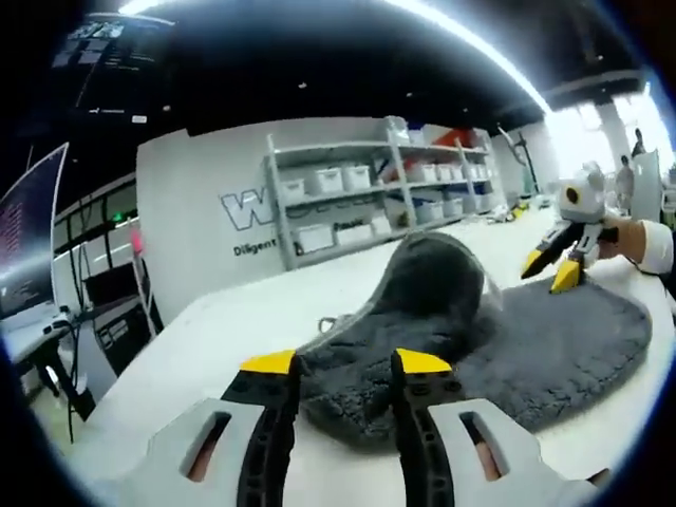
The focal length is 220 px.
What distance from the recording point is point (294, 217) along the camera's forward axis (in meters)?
2.664

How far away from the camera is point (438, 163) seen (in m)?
3.724

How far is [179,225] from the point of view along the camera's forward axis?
80.43 inches

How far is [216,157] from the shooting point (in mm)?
2270

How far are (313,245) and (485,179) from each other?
3445mm

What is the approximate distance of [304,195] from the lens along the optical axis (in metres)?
2.271

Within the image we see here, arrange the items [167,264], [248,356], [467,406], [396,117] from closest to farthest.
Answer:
[467,406]
[248,356]
[167,264]
[396,117]

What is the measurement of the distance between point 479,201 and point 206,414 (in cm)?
424.2

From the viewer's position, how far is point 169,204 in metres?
1.964

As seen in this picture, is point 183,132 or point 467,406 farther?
point 183,132

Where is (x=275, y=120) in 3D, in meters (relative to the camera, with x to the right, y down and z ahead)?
(-0.927, -1.828, 2.618)

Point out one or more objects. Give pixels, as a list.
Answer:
- grey towel (549,349)

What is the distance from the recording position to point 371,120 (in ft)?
10.735

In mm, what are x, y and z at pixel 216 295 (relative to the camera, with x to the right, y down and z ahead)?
(-527, 175, 823)

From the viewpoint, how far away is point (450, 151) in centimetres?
303.2

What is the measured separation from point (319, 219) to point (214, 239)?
1.310 metres

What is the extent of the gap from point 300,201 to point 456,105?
11.397ft
